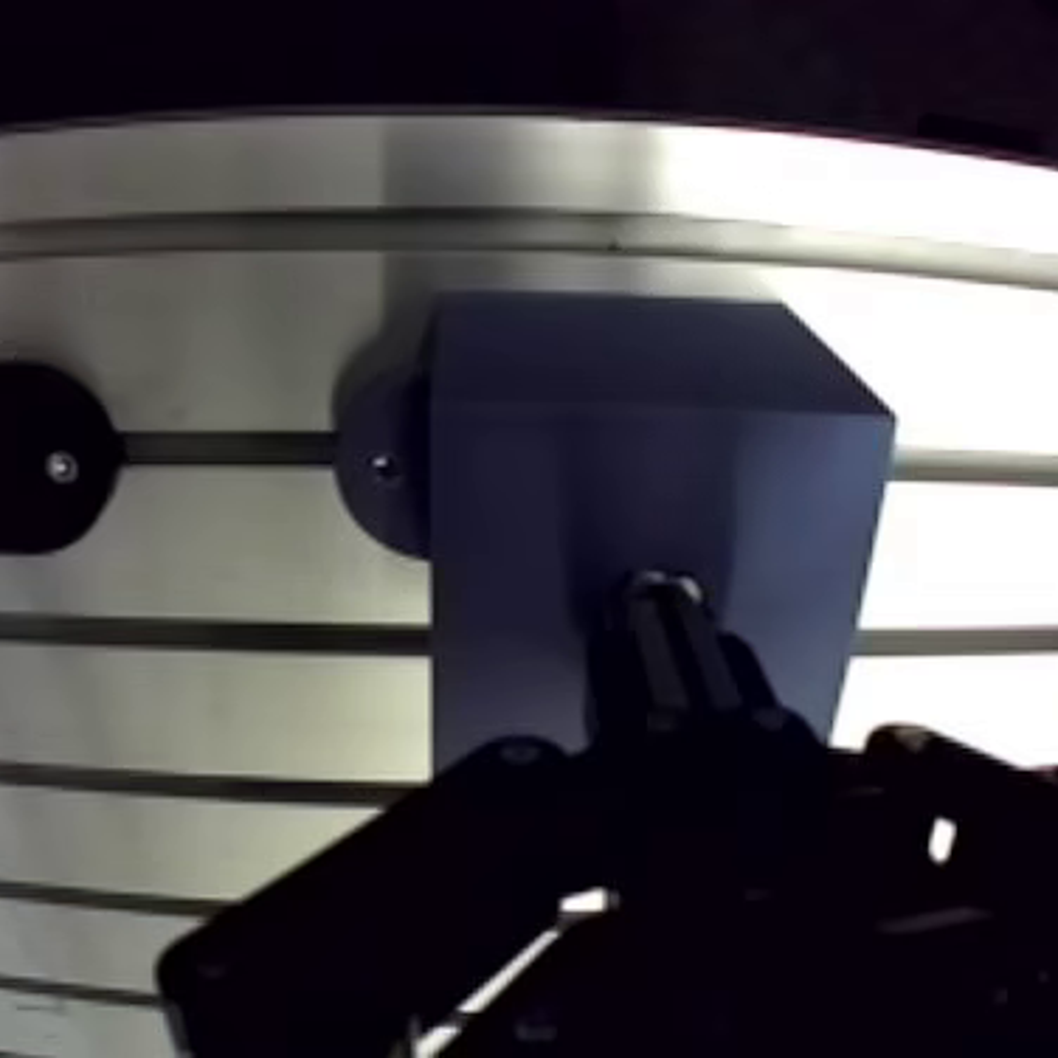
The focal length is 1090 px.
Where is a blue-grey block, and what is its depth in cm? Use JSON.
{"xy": [659, 440], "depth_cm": 16.4}
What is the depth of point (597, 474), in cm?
16.6
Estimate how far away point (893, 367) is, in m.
0.230
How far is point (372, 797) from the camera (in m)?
0.290
